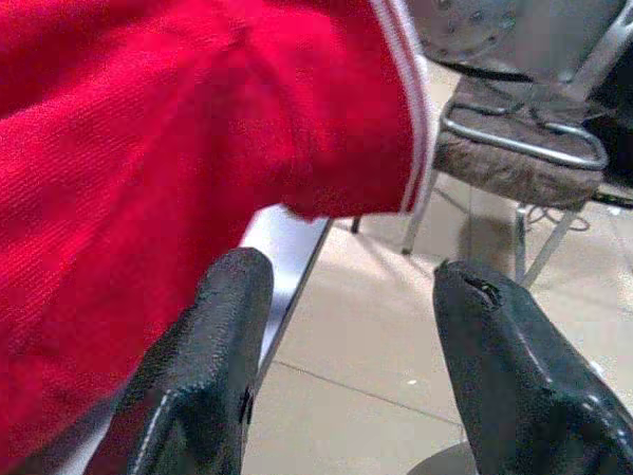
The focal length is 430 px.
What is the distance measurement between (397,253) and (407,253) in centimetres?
2.7

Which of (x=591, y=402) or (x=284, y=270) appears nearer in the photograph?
(x=591, y=402)

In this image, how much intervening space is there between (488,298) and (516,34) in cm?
15.8

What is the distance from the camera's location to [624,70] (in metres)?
0.19

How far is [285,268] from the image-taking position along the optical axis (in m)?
0.26

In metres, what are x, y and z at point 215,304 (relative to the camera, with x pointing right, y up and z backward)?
(-0.017, -0.011, -0.072)

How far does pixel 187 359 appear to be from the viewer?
2.42 inches

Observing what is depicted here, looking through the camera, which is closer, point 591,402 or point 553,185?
point 591,402

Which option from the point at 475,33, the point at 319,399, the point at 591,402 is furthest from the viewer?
the point at 319,399

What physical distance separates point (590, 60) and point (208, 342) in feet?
0.68

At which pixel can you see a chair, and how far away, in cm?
(523, 143), 92.0 cm

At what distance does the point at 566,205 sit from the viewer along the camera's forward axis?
2.932 feet

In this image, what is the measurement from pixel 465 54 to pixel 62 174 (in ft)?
0.57

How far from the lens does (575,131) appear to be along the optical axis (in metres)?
0.99

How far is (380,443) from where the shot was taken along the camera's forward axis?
0.83 meters

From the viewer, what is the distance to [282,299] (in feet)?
0.79

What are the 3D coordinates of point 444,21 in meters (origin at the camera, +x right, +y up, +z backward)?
(0.056, 0.094, -0.185)

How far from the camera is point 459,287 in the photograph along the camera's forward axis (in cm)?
8.6
